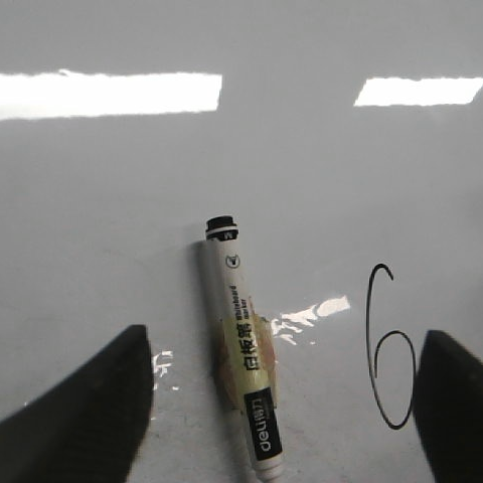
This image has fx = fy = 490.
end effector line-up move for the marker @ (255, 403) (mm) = left: 13, down: 79
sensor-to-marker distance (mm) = 218
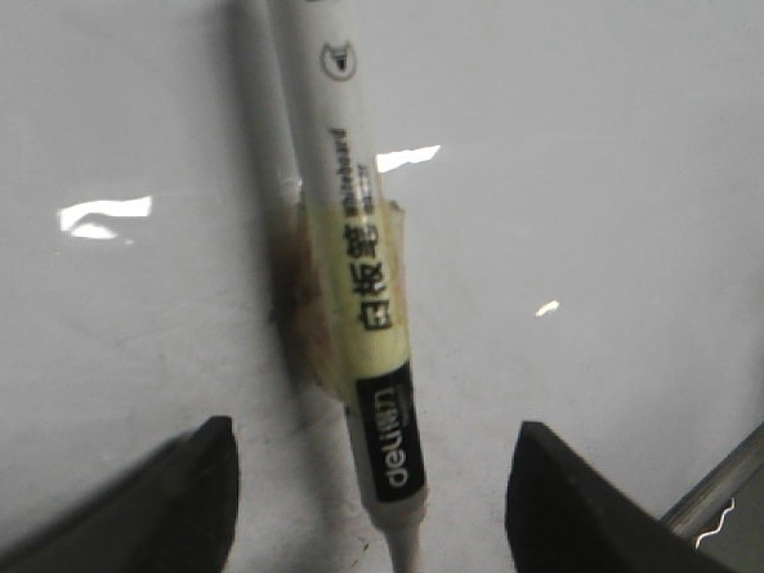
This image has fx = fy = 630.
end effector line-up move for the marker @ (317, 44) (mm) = left: 10, up: 72
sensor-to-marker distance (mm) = 109
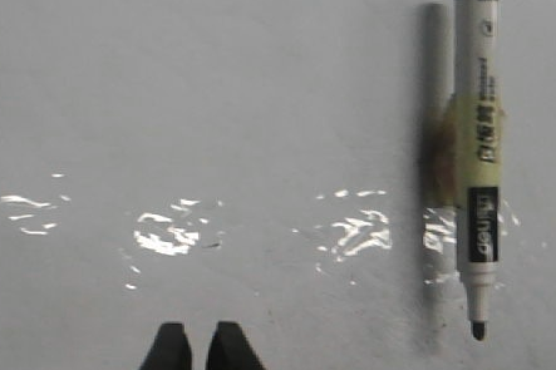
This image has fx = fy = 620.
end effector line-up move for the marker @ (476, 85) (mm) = right: 103, up: 28
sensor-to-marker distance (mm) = 230
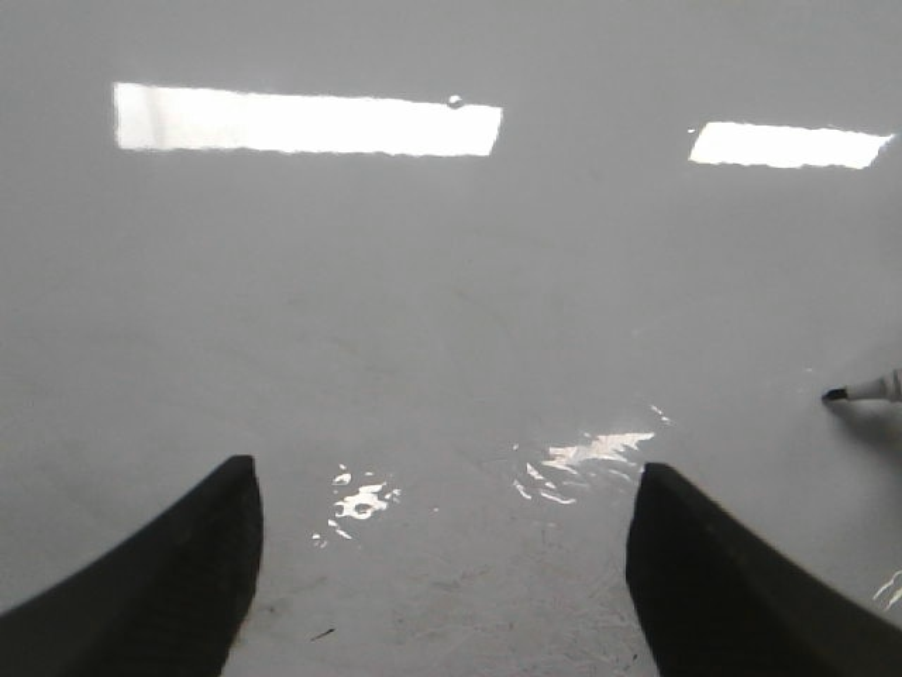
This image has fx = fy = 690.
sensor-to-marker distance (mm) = 302
